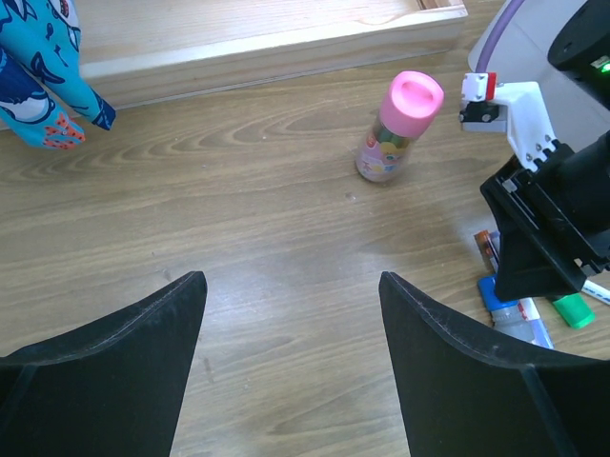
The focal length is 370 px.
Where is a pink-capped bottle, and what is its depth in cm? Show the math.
Pixel: (414, 99)
Endpoints: (377, 117), (417, 137)
Size in the image = √((417 − 377)² + (137 − 117)²) = 45 px
True size ≈ 3.6 cm
Depth = focal length × true size / size in the image = 370 × 3.6 / 45 = 29.6 cm
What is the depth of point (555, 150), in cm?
27.1
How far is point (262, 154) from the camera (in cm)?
38.9
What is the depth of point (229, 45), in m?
0.360
